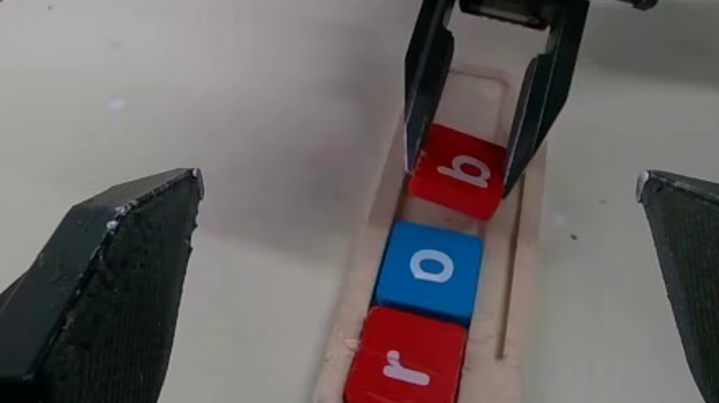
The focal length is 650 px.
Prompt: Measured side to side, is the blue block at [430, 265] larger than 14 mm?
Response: Yes

